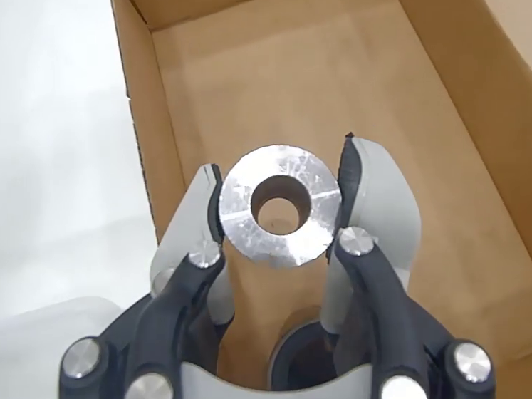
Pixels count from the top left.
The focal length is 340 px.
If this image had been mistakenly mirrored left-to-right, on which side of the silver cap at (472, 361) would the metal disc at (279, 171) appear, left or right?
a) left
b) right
b)
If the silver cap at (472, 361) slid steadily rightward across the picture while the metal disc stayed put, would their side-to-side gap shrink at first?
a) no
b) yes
a)
